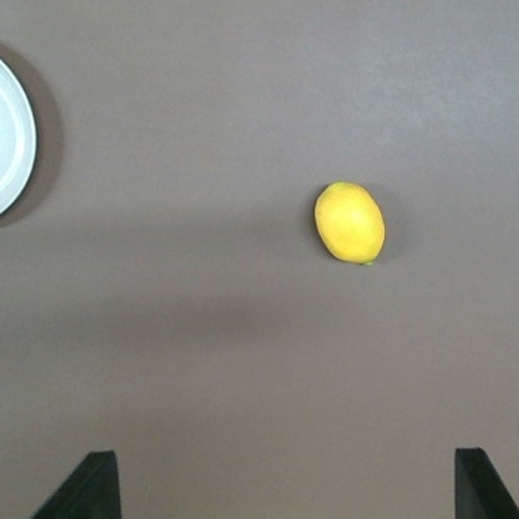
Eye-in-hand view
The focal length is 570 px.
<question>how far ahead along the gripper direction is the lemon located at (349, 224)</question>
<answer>38.4 centimetres along the approach axis.</answer>
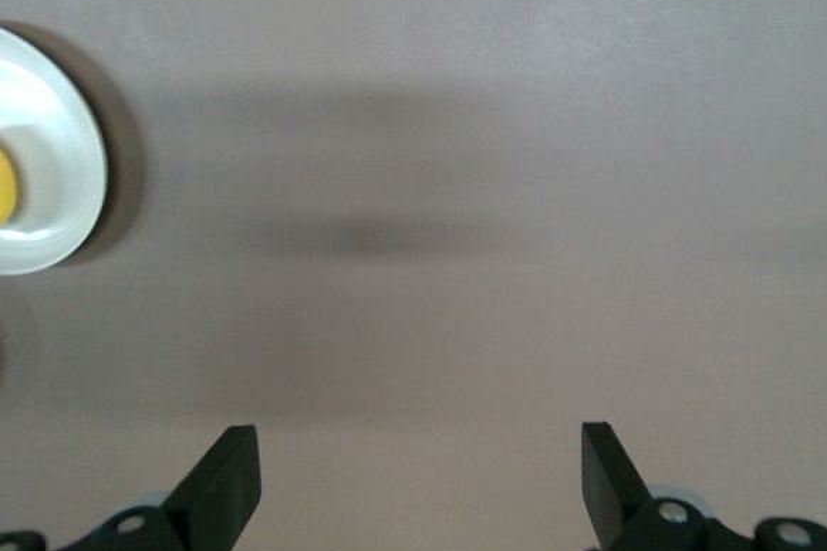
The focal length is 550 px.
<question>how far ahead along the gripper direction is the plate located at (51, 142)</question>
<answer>27.5 centimetres along the approach axis.</answer>
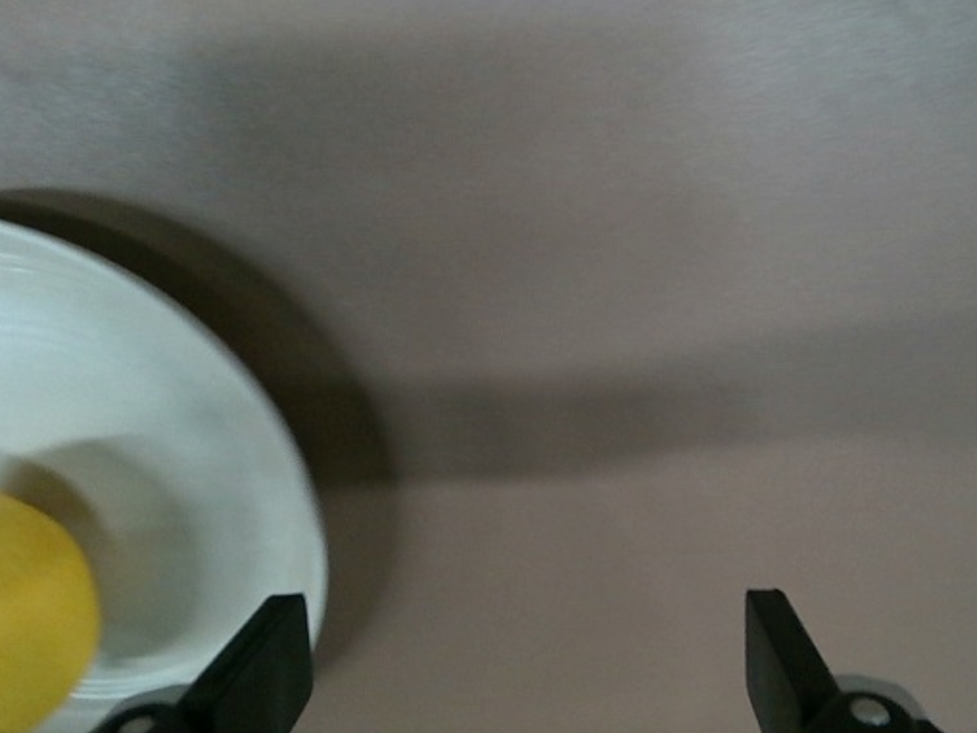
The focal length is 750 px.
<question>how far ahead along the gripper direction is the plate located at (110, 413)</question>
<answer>6.8 centimetres along the approach axis.</answer>
